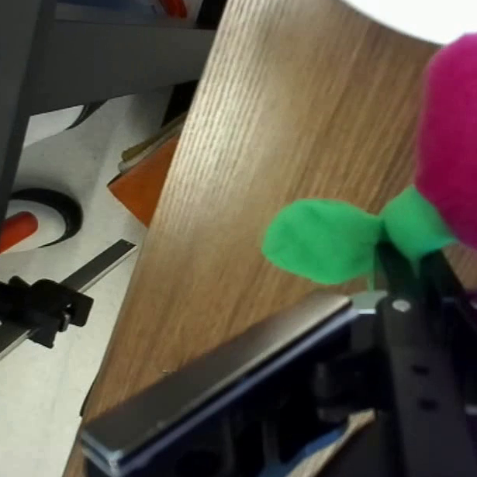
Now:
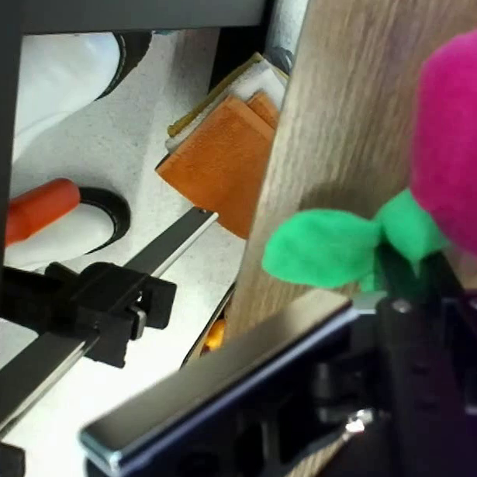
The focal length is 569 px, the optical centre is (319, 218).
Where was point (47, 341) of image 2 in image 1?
[6, 328]
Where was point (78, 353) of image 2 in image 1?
[25, 336]
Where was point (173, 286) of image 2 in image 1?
[91, 300]
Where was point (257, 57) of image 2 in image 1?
hidden
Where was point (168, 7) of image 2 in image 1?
[124, 85]
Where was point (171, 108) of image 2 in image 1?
[129, 133]
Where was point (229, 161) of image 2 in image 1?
hidden
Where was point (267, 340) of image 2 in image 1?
on the gripper
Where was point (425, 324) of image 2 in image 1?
on the gripper
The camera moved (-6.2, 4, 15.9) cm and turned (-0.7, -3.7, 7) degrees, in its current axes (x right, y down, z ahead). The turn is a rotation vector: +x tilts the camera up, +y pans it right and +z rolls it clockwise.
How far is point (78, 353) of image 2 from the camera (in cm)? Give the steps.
Same point in image 1: (25, 336)
Lens distortion: small
With the camera's turn undone = (25, 336) rotated by (0.7, 3.7, -7) degrees = (86, 357)
Shift in x = 86 − 78 = 8 px, too small to triangulate
Depth ≈ 22.3 cm
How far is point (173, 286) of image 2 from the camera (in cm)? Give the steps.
Same point in image 1: (91, 300)
Lens distortion: small
With the camera's turn undone = (91, 300) rotated by (0.7, 3.7, -7) degrees = (144, 315)
Shift in x = 144 − 173 = -29 px
Pixels from centre = 144 − 319 = -175 px
Depth = (focal length × move right − pixels from centre × move ahead) / shift = (569 × (-6.2) − (-175) × 15.9) / (-29) = (-3527.8 − (-2782.5)) / (-29) = -745.3 / (-29) = 25.7 cm
